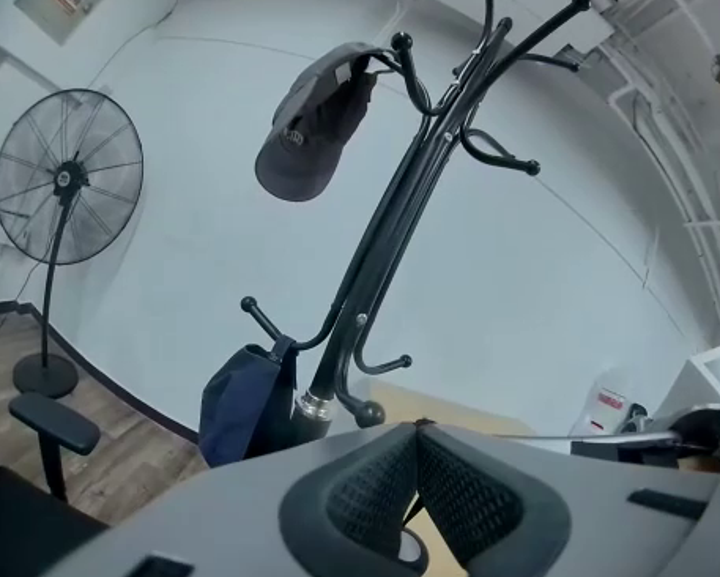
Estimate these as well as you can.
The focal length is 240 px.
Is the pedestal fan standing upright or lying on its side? Standing upright.
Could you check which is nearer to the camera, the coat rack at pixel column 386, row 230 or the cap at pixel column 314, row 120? the coat rack
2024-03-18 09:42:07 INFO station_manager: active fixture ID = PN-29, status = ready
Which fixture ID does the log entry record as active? PN-29
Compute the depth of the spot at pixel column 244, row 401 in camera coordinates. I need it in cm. approx. 28.0 centimetres
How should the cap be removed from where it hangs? Lift it gently off its hook.
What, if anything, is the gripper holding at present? The gripper does not appear to be holding anything.
